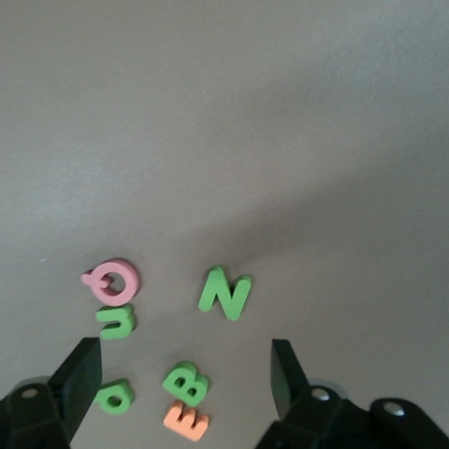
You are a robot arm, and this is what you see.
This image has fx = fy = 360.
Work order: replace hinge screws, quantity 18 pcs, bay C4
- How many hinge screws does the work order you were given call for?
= The work order calls for 18 hinge screws.
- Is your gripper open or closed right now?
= It is open.
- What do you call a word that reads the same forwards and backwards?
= A palindrome.
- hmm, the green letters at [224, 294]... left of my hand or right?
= right
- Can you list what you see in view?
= I see several colourful letter-shaped pieces on a grey surface, along with the black jaws of my gripper.
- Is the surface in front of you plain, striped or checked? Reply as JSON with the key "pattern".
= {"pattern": "plain"}
